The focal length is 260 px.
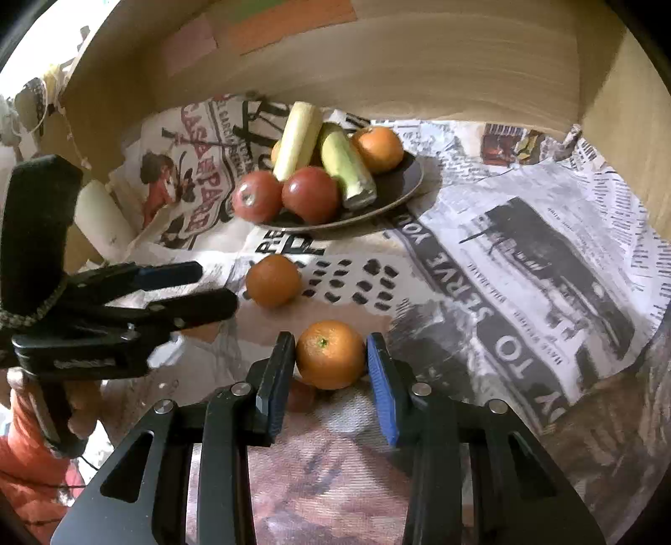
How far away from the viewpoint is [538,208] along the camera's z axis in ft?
0.58

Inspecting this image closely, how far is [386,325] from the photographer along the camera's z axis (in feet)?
0.49

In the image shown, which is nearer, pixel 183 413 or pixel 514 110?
pixel 183 413

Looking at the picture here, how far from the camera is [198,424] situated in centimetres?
6.1

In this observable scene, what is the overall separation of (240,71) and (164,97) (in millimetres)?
219

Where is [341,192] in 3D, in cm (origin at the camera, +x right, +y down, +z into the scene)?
(1.1, -7.0, 20.5)

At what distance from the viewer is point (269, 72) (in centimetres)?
31.2

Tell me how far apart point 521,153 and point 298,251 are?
1.112 ft

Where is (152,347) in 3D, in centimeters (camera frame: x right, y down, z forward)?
(-7.7, 3.0, 9.1)

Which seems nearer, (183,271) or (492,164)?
(183,271)

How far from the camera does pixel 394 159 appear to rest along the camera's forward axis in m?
0.24

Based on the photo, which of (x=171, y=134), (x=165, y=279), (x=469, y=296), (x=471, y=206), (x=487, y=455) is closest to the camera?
(x=487, y=455)

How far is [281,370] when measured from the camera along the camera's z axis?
3.39 inches

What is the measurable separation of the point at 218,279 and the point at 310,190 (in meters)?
0.12

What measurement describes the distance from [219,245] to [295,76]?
11.39 inches

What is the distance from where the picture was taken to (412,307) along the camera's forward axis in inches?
6.08

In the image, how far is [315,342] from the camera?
0.11 meters

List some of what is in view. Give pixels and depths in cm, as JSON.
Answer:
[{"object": "small dark red fruit", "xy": [300, 394], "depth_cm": 11.9}, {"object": "newspaper", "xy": [545, 260], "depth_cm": 14.5}, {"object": "dark plate", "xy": [403, 185], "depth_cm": 23.0}]
